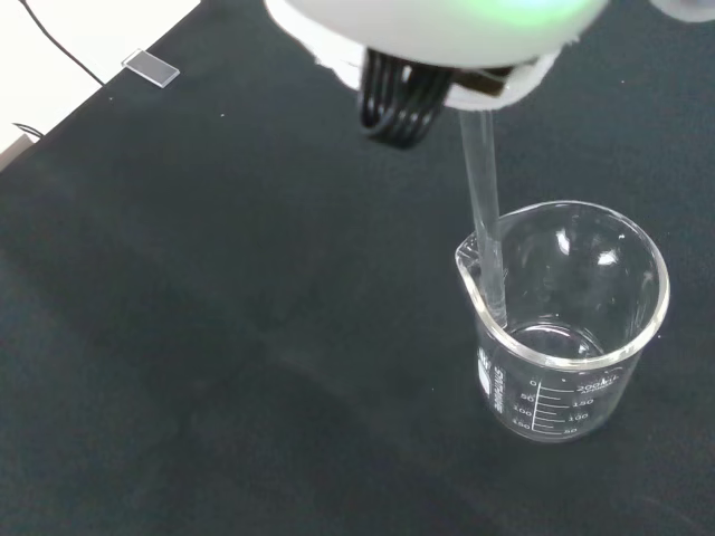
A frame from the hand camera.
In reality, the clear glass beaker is sixty-four millimetres wide.
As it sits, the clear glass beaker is ninety-nine millimetres tall.
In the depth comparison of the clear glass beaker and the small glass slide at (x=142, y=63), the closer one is the clear glass beaker.
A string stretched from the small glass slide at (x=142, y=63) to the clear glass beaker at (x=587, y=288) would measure three hundred sixty-two millimetres.
